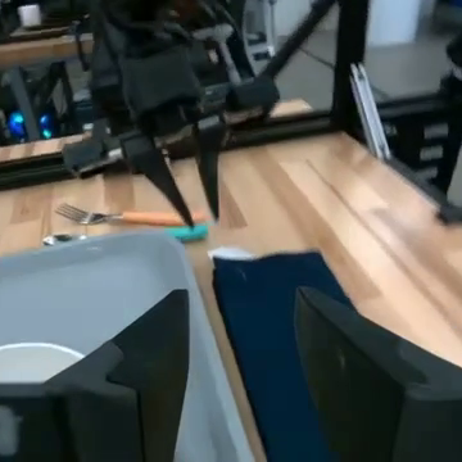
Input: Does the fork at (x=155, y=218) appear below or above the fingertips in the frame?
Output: above
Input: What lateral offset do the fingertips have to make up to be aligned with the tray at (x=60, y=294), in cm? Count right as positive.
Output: -16.6
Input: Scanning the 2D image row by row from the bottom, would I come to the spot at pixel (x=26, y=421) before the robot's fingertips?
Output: yes
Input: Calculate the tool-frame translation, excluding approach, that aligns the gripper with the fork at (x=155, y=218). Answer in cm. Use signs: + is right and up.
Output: -7.8, -10.6
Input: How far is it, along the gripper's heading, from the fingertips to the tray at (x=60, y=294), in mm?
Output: 292
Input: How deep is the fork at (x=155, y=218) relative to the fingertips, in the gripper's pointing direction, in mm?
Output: 408
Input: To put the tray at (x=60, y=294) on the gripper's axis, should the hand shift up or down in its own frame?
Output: down
